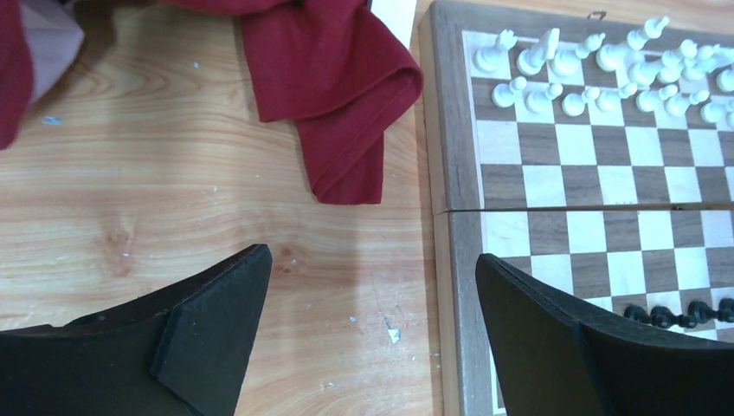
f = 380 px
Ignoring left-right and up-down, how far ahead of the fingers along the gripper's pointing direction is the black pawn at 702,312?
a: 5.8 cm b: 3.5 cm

b: 3.5 cm

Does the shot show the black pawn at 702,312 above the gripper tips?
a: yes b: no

b: no

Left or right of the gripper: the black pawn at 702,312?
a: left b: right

b: right

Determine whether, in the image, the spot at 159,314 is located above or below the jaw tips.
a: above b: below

b: below

